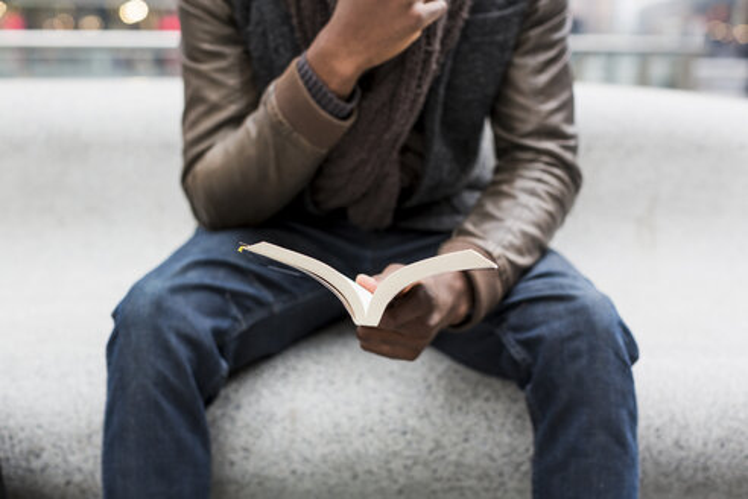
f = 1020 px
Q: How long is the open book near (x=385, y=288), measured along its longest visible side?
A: 245mm
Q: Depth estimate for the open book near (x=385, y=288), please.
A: 973mm
